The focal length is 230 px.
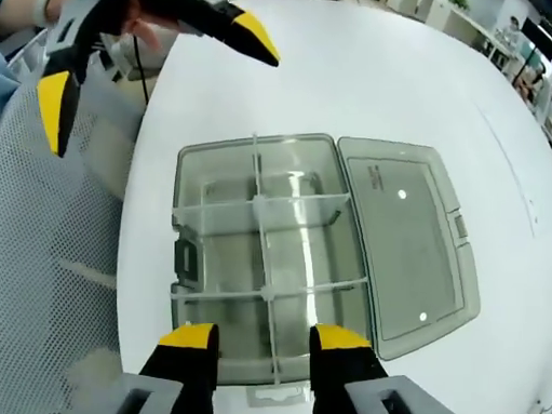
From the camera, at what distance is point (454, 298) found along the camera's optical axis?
0.133m

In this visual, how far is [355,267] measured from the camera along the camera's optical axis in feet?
0.453

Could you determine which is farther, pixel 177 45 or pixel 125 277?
pixel 177 45

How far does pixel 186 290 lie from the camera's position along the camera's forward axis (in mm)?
125

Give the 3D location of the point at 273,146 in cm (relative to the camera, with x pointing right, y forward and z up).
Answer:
(-0.1, 16.5, 4.5)

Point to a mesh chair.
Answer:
[37, 272]

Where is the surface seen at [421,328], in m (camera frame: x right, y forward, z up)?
(0.108, 0.124, -0.084)

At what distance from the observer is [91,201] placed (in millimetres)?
188

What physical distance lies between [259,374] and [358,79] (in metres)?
0.340

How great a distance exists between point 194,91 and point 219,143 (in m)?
0.152

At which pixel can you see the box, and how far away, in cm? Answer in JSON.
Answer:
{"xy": [201, 192], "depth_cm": 19.1}

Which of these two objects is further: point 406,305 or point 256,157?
point 256,157

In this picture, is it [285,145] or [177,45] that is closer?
[285,145]

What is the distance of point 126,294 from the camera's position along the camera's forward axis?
6.13 inches

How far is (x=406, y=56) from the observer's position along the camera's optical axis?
0.320 metres

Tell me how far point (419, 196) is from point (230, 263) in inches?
6.55

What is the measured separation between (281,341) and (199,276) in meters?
0.077

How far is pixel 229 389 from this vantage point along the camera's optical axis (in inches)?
5.08

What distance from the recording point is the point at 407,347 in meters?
0.111
